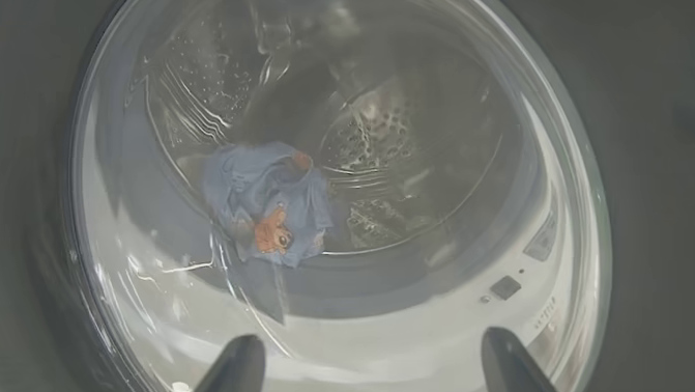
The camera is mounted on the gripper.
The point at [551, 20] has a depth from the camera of 7.5 inches.
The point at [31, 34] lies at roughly 11.5 inches from the camera.
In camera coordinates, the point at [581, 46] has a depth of 7.4 inches.
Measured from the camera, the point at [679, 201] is 6.9 inches away.
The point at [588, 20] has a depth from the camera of 7.2 inches.
